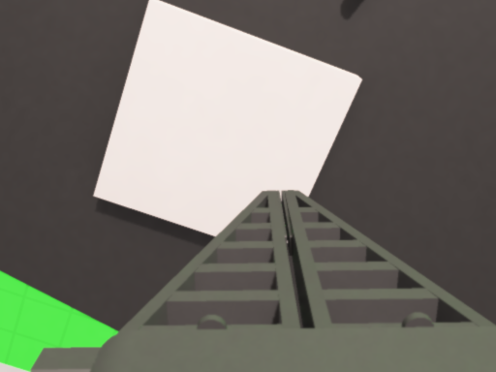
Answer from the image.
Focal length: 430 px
Tell me how much farther the gripper must advance to line up with the tile. In metres, please. Number only. -> 0.034
remaining TCP advance to pixel <44, 48>? In metres, please. Number only. -> 0.044
Report the distance pixel <414, 35> lies ahead of the fingertips along the gripper's heading. In metres, please. Number only. -> 0.042
Is pixel <414, 35> located on the left relative to the gripper in this image? (Y/N) -> N.
In the gripper's frame of reference, is the tile up or down from the jaws' axis, and how much? In metres, please. Number only. Use signs: + is up. -> +0.019
Looking down the gripper's axis, how far ahead of the tips is pixel <492, 11>? In metres, please. Number only. -> 0.041
In the wrist view, how should the gripper be shifted to sit in line with pixel <44, 48>? In metres, please. Number only. Positive means left and up. -> +0.097, +0.048
